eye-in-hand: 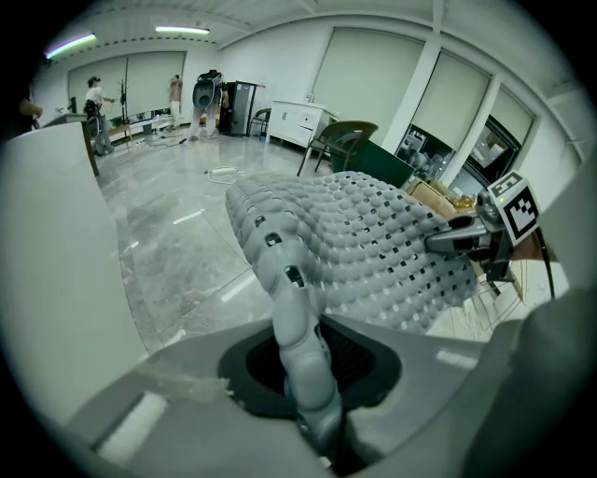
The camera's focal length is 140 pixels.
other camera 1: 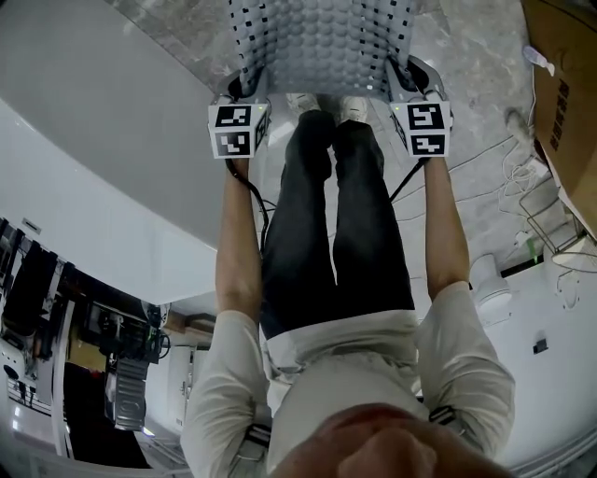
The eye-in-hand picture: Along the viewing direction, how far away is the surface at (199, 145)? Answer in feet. 4.8
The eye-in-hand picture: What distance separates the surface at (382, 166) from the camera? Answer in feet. 4.4
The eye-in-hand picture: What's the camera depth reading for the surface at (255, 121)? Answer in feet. 7.1
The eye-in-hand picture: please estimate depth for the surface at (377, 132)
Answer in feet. 5.4
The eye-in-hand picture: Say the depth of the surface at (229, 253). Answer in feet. 1.7
